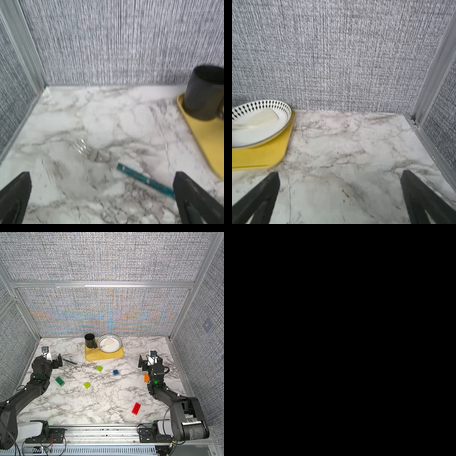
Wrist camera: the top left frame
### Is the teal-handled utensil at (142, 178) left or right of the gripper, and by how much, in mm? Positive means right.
+73

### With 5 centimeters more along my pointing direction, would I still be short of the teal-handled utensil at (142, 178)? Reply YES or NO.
YES

